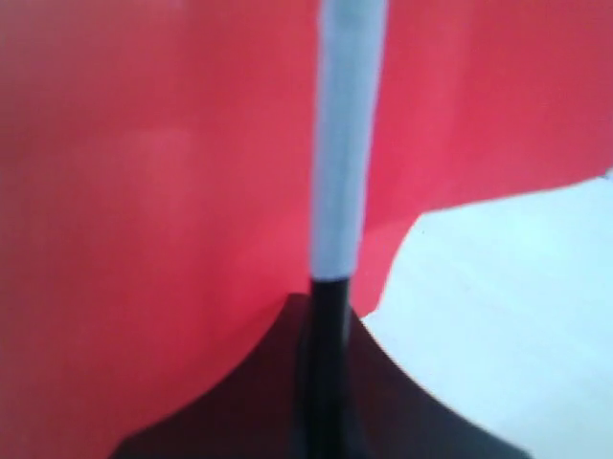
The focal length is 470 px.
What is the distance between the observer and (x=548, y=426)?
0.716 ft

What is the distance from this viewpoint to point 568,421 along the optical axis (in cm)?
21.9

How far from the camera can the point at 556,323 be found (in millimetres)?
273

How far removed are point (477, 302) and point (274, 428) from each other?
262 millimetres

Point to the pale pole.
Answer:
[340, 143]

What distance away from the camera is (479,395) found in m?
0.237

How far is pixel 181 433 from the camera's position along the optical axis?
0.189ft

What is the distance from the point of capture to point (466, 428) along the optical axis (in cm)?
6.3

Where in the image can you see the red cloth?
[145, 191]

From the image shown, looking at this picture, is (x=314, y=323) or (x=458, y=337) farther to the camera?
(x=458, y=337)

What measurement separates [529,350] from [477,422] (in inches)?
2.26

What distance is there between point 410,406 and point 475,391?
0.638ft

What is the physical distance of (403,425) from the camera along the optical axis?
0.063 metres

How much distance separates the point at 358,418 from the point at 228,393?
0.020 metres

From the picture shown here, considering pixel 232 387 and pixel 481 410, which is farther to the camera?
pixel 481 410

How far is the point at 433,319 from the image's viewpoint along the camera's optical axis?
28.6 cm

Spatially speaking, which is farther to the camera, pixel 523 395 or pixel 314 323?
pixel 523 395

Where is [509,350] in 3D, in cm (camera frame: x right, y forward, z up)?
(11.1, 25.9, -7.7)

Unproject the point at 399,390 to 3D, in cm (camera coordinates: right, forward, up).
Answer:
(1.5, 7.4, -2.8)
